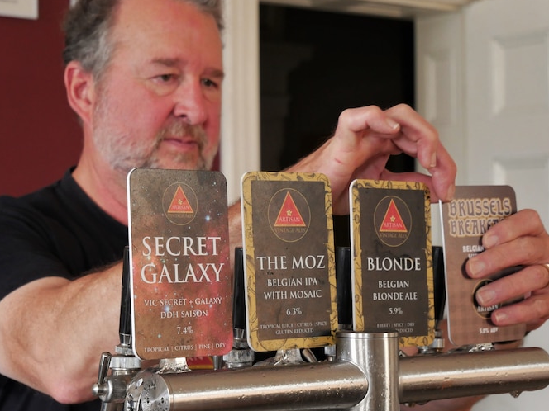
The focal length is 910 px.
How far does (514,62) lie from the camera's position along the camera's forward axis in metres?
3.01

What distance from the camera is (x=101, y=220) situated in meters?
1.47

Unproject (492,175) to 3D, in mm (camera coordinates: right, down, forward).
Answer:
(740, -102, 3071)

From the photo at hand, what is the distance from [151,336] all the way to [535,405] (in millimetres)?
2523

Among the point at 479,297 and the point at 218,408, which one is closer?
the point at 218,408

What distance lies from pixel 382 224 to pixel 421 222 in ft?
0.16

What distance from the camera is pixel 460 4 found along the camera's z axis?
10.5ft

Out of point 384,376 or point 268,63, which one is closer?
point 384,376

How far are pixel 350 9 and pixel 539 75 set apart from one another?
2.35ft

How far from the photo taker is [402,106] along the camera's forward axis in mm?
803

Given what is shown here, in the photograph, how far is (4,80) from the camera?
238 cm

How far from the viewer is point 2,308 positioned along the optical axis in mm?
1118

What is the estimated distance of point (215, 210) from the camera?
24.9 inches

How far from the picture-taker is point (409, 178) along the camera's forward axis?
0.90 meters

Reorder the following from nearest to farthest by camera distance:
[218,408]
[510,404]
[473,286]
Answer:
[218,408], [473,286], [510,404]

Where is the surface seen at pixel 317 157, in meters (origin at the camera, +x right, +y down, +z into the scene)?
(0.04, -0.04, 0.81)

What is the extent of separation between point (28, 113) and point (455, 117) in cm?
155

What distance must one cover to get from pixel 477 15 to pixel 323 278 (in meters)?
2.67

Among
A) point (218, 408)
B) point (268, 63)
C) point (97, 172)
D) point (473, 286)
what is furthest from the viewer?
point (268, 63)

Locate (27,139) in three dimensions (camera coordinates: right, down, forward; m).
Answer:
(-0.65, -0.17, 2.41)

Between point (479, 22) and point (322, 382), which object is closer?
point (322, 382)

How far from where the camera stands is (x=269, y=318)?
626 mm

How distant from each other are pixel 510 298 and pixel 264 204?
0.89ft
